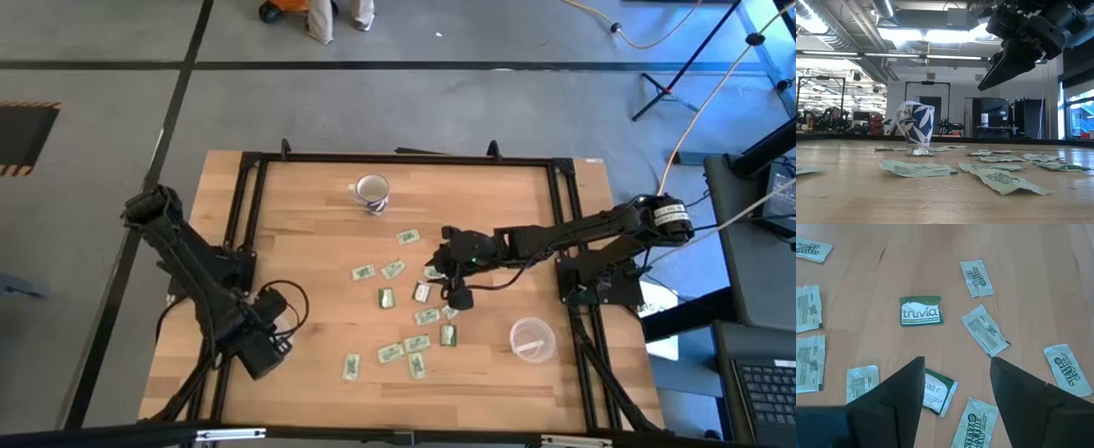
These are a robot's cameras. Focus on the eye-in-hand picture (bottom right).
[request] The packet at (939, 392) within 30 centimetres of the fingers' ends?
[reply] Yep.
